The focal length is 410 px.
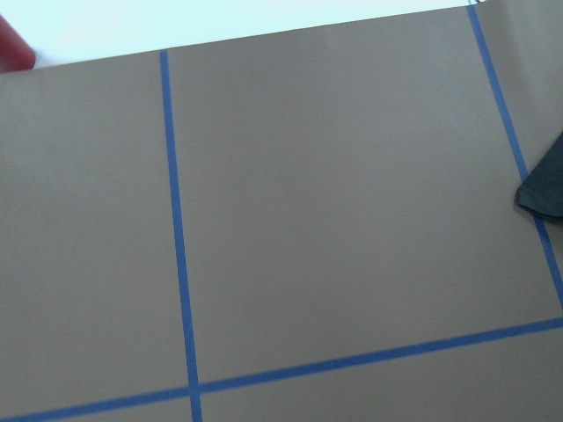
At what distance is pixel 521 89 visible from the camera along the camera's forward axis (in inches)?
19.73

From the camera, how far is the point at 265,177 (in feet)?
1.572

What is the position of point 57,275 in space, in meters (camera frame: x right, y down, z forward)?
(-0.249, 0.069, 0.454)

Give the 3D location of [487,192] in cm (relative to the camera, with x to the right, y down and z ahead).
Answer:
(23.7, -2.5, 47.0)

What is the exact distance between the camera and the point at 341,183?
476mm

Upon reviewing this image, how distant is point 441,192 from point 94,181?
1.324 ft

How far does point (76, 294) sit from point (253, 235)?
0.205 metres

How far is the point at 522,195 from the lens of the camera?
18.23 inches

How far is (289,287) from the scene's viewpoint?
1.468ft

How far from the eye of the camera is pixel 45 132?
1.631 feet

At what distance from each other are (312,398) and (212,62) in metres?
0.411

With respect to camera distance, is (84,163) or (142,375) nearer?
(142,375)

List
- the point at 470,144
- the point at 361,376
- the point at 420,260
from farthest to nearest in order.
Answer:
the point at 470,144, the point at 420,260, the point at 361,376

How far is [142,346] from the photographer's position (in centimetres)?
43.4

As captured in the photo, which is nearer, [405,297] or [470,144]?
[405,297]

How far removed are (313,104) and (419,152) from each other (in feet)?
0.456

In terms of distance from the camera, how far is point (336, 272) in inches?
17.73

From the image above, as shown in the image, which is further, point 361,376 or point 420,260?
point 420,260

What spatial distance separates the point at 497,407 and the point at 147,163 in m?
0.463

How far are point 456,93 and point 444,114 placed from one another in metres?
0.033

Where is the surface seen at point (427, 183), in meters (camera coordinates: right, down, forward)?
(0.168, -0.035, 0.474)

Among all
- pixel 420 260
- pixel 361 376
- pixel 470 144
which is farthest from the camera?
pixel 470 144

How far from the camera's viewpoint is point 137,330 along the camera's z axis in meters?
0.439
